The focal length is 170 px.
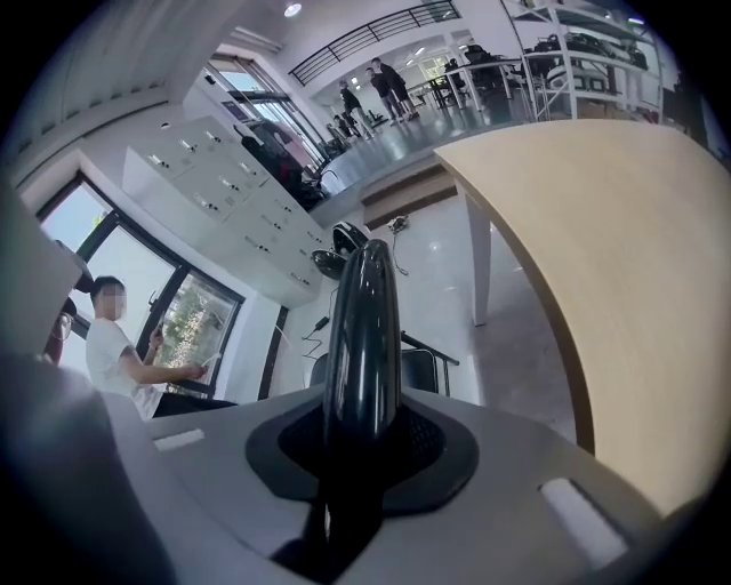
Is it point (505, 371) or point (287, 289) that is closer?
point (505, 371)

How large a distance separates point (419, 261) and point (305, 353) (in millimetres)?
1095

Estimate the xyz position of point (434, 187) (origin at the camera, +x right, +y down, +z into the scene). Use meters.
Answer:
(0.633, -1.006, 1.383)

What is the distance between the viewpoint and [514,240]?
15.6 cm

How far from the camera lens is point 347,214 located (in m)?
2.041

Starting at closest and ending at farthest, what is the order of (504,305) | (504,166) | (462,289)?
(504,166), (504,305), (462,289)

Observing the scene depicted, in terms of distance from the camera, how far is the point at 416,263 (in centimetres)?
119.1

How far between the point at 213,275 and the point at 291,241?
0.925m

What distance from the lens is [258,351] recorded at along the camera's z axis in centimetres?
133.1

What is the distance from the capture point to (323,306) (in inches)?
55.90

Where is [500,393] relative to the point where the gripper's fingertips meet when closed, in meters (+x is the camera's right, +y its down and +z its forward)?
(0.591, 0.368, 0.471)

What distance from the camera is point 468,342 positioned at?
763mm

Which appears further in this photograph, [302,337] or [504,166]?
[302,337]

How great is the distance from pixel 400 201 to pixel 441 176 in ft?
1.687

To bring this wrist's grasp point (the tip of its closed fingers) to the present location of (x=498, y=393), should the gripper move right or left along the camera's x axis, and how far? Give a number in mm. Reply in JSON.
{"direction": "right", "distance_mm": 582}

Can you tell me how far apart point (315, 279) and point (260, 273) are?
457 millimetres

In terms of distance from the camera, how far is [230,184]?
0.831 metres

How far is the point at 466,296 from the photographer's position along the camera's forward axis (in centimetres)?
89.2

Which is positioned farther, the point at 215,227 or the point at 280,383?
the point at 280,383

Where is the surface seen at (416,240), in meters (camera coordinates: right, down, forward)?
(0.400, -0.447, 1.311)

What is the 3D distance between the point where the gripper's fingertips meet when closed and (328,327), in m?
1.214

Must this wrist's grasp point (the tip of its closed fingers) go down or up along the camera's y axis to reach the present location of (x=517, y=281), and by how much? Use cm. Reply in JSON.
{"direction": "up", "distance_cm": 13.6}

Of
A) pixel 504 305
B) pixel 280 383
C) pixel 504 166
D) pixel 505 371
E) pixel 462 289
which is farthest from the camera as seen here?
pixel 280 383

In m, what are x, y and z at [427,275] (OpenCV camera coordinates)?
(0.405, -0.136, 1.094)

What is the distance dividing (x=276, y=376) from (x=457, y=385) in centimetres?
132.0

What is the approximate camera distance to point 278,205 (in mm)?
1182

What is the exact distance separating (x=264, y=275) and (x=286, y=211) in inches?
21.54
